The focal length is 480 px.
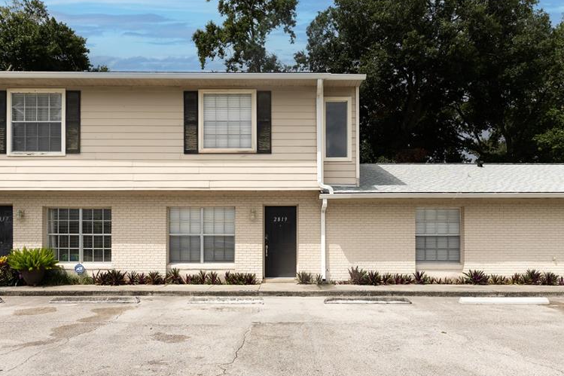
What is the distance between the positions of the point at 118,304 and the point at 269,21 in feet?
89.2

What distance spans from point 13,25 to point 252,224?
26.9 meters

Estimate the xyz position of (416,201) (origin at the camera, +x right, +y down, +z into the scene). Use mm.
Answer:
(4035, 412, 14411)

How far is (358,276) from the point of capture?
544 inches

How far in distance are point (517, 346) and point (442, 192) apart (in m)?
6.71

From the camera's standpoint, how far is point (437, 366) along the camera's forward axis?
21.7ft

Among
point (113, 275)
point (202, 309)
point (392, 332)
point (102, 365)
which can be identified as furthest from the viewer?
point (113, 275)

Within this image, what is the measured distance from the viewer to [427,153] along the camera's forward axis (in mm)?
32592

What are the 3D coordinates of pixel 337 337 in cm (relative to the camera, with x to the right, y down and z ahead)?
(96, 258, 819)

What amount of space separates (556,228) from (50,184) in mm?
14949

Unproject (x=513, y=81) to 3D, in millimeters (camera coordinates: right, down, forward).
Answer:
(13707, -6275, 28804)

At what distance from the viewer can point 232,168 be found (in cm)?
1405

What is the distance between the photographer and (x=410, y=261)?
46.9 feet

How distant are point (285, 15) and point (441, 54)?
11865 mm

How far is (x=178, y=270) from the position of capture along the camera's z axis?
46.9 ft

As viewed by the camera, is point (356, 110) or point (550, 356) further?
point (356, 110)

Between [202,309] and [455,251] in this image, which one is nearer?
[202,309]

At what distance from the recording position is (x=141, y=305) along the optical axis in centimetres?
1141

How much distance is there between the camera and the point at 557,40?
29643mm

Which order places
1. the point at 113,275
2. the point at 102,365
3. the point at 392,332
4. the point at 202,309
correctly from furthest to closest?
the point at 113,275 > the point at 202,309 > the point at 392,332 > the point at 102,365

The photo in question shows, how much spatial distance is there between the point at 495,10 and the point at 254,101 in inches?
871

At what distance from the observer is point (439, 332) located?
337 inches

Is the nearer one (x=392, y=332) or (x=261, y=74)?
(x=392, y=332)
